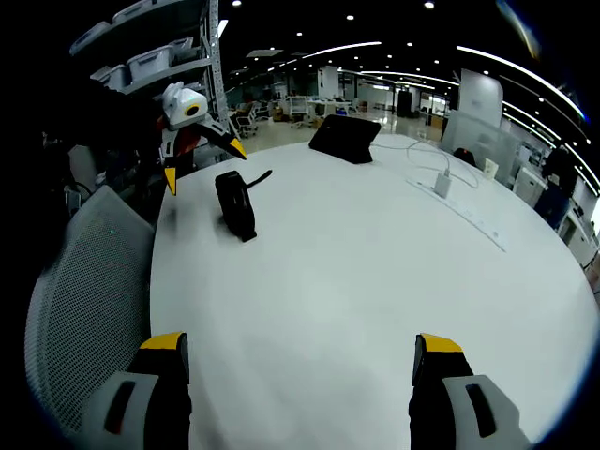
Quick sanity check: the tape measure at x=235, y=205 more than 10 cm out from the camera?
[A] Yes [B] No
[A]
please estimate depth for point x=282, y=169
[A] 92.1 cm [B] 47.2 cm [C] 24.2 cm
[B]
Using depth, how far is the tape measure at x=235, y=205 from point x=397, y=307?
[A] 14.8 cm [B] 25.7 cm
[B]
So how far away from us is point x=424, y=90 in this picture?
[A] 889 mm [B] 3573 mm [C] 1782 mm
[B]
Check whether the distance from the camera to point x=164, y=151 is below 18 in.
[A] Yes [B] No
[A]
